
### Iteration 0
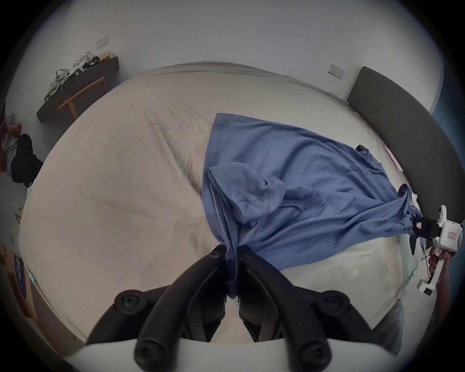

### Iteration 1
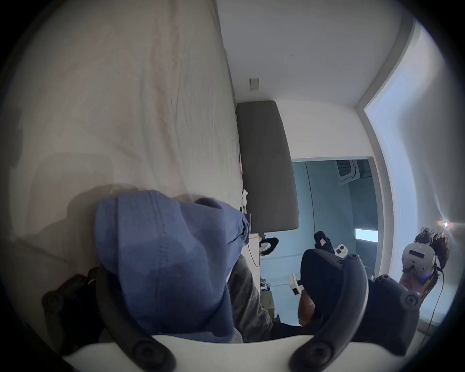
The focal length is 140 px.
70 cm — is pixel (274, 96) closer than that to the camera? nope
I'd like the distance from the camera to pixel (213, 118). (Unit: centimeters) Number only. 33.6
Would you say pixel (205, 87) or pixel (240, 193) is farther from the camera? pixel (240, 193)
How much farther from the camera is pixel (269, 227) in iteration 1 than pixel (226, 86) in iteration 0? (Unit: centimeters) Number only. 69.2
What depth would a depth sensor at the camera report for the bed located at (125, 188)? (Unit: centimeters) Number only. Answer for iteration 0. 18.1
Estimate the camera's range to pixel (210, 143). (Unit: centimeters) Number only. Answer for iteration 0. 24.5
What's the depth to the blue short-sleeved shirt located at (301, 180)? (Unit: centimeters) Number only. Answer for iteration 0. 22.1
